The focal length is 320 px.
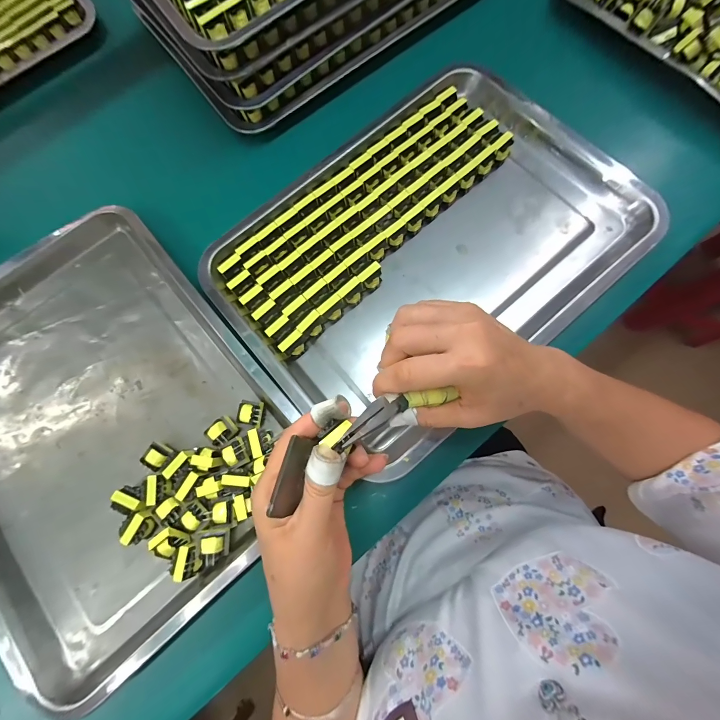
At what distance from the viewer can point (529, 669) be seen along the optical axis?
7.62 inches

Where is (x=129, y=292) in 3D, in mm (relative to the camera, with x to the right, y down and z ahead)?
(-244, -71, 343)

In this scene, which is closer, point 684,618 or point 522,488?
point 684,618

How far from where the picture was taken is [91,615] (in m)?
0.271

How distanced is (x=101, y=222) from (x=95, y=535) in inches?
12.23

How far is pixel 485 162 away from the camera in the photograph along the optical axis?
328 millimetres

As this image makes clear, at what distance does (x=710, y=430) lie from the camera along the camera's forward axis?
10.56 inches

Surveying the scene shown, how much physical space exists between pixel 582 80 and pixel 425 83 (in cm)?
22.5

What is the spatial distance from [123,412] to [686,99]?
0.651 m

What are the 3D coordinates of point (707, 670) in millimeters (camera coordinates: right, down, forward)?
(164, 146, 153)

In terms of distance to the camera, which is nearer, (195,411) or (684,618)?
(684,618)

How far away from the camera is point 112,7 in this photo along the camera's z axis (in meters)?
0.423

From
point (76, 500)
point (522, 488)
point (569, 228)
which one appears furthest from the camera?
point (522, 488)

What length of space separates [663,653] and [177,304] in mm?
431

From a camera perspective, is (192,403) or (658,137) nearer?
(192,403)

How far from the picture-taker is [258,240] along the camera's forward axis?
0.322 meters

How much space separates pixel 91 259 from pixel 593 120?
647 millimetres

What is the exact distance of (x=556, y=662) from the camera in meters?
0.189

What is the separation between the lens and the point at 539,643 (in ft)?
0.656

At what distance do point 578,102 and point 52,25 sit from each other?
26.91 inches

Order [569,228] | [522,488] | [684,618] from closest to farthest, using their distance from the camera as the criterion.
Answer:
[684,618]
[569,228]
[522,488]

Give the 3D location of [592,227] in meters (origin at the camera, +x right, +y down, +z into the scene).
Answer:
(0.234, -0.133, 0.326)

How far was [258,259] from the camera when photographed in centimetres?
31.7
